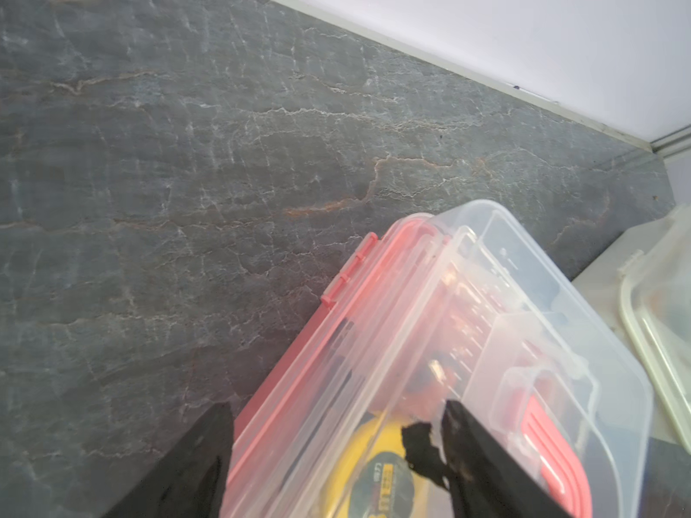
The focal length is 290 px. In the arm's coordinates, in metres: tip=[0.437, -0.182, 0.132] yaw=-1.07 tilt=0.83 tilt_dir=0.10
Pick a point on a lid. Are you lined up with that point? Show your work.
Lid: at (670, 277)
Spot straight below the gripper: (263, 381)
Gap right in the image: about 0.323 m
Gap up in the image: about 0.072 m
Image right, in the arm's axes = (cos(yaw), sin(yaw)) = (cos(-1.07), sin(-1.07)) = (0.480, -0.877)
Image up, in the arm's axes = (-sin(yaw), cos(yaw)) = (0.877, 0.480)
Move = gap right * image right + gap up * image up = 0.323 * (0.480, -0.877) + 0.072 * (0.877, 0.480) = (0.218, -0.249) m
New position = tip + move = (0.437, -0.182) + (0.218, -0.249) = (0.655, -0.431) m
Length of the move = sqrt(0.218^2 + (-0.249)^2) = 0.331 m
Lined up (within 0.02 m)? 0.331 >= 0.02, so no
